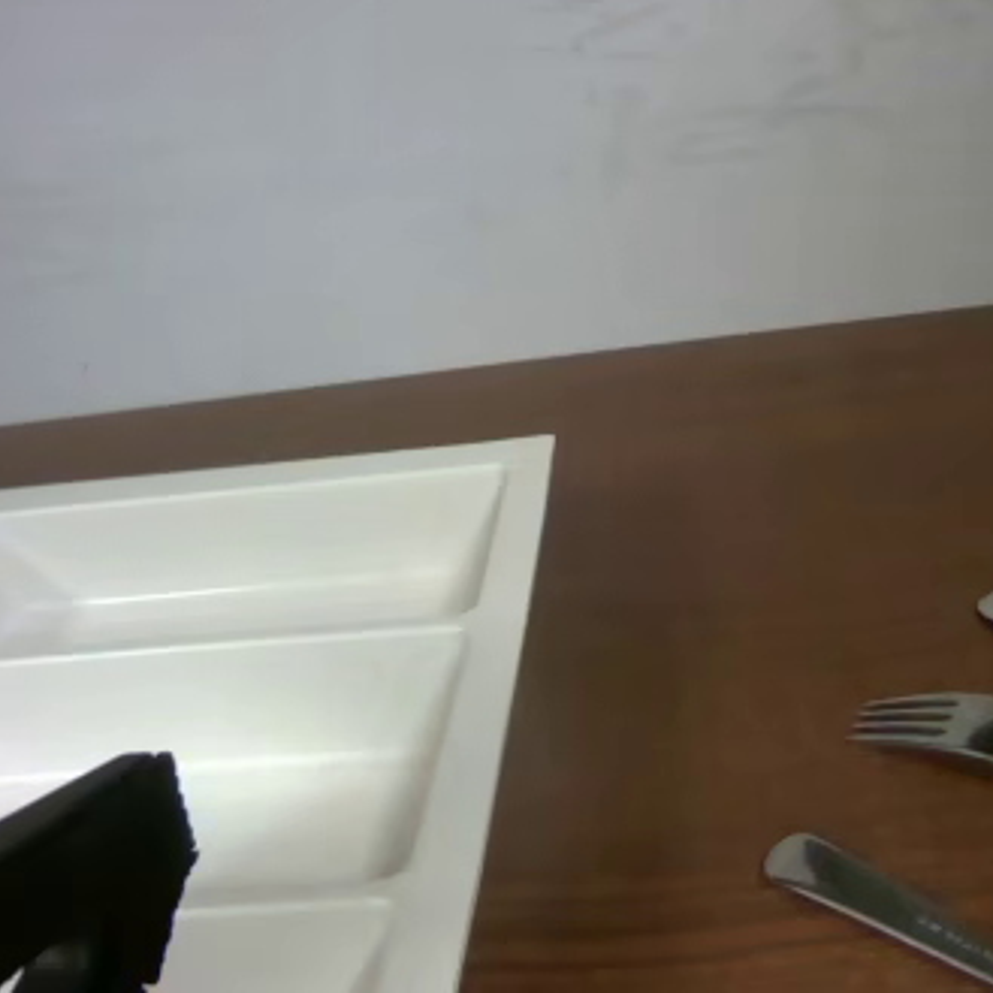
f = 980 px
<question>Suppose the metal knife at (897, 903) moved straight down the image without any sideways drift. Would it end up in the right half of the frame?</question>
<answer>yes</answer>
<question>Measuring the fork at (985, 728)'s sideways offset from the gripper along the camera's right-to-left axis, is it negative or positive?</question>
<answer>negative</answer>
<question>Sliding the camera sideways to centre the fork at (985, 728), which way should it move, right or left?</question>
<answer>right</answer>
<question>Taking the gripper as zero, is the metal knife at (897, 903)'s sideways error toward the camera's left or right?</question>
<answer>right</answer>
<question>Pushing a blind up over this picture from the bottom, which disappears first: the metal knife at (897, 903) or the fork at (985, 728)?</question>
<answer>the metal knife</answer>
